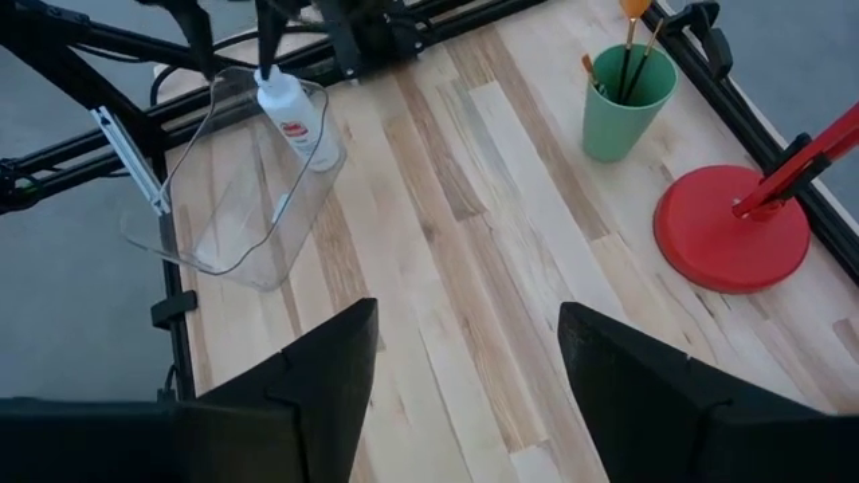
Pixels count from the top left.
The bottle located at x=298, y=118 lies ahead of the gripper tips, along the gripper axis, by 16.5 inches.
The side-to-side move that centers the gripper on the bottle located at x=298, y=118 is 6.4 inches left.
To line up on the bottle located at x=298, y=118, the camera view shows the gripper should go up.
